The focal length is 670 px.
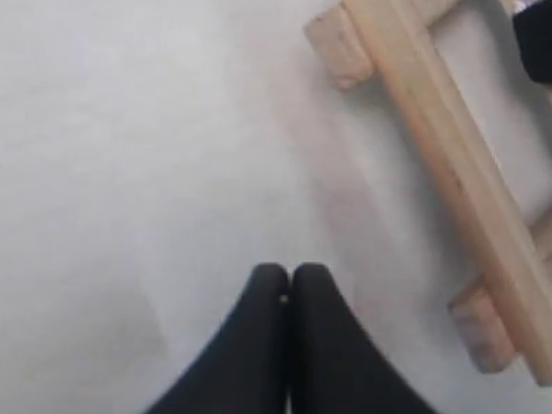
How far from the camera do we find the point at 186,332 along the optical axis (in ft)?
0.52

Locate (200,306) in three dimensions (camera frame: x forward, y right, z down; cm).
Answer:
(16.1, -1.8, 2.3)

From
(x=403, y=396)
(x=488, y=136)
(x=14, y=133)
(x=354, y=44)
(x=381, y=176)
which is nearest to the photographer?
(x=403, y=396)

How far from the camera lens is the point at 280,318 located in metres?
0.10

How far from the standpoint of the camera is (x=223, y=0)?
7.04 inches

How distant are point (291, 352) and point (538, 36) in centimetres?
14.3

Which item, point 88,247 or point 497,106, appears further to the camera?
point 497,106

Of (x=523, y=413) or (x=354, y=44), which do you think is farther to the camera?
(x=523, y=413)

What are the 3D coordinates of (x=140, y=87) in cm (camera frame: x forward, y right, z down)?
(16.1, -3.3, -2.9)

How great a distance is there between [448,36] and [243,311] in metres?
0.16

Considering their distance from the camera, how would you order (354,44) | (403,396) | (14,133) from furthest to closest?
(354,44) → (14,133) → (403,396)

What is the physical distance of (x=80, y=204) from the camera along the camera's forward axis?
5.87 inches

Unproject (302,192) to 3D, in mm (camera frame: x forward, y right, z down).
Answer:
(183, 7, -4)

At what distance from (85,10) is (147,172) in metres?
0.04

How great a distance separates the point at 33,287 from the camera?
0.14 m

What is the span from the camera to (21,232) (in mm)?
142

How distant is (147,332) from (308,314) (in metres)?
0.07

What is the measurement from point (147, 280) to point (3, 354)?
32 mm

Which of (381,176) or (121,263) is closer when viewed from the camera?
(121,263)

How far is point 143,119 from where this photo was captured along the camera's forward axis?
16.0cm

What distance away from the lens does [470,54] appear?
0.766ft

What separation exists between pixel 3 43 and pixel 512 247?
12.8 centimetres

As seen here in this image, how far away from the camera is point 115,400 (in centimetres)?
14.8
